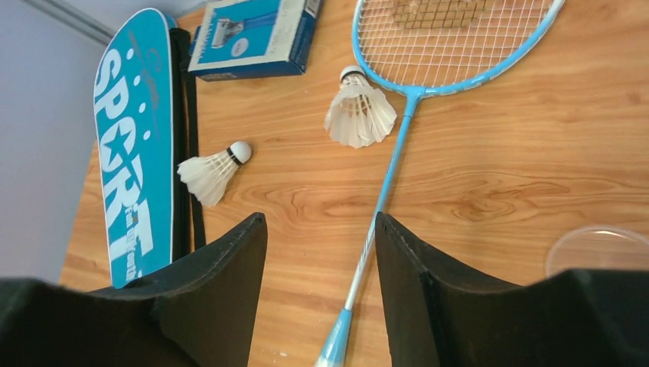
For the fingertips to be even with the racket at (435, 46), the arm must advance 22 centimeters.
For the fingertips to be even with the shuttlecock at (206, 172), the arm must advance 17 centimeters.
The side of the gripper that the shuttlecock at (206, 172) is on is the left.
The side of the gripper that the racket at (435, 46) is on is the right.
